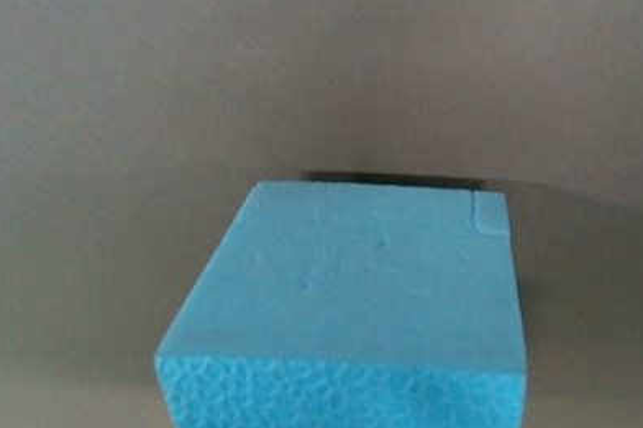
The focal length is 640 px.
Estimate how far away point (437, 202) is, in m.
0.142
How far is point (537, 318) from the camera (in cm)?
17.7
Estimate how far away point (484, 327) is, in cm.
10.6
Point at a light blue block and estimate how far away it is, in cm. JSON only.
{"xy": [340, 358], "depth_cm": 9.9}
